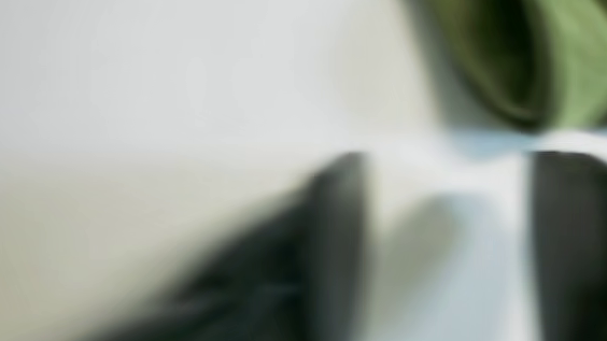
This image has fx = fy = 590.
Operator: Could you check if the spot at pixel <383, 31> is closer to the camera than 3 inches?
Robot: No.
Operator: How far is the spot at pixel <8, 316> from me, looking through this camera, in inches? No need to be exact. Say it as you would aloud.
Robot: Six inches.
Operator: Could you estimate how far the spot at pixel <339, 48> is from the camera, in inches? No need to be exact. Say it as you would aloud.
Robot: Six inches.
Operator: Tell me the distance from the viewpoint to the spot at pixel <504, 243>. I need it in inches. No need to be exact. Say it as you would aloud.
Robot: Five inches.
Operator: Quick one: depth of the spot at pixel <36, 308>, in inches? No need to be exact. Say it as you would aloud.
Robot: Six inches.
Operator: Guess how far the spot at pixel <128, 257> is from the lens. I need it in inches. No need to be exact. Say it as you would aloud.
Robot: Six inches.
